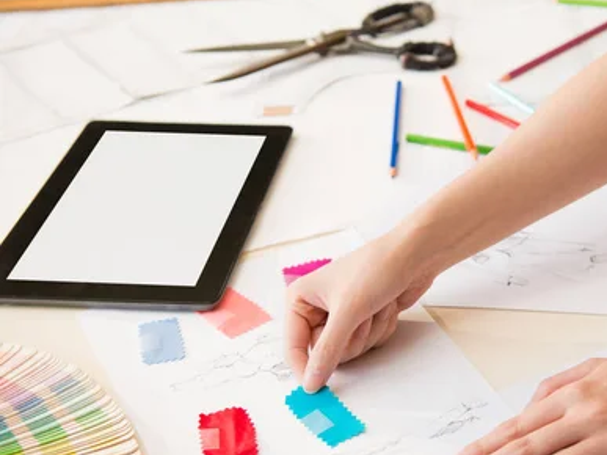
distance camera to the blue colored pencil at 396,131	1.29 meters
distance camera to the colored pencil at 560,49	1.39 meters
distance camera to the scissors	1.40 meters
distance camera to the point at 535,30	1.43 meters
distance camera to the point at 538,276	1.15 meters
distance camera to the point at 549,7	1.46 meters
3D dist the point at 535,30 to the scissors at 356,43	0.19 meters
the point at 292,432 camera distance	1.05 meters
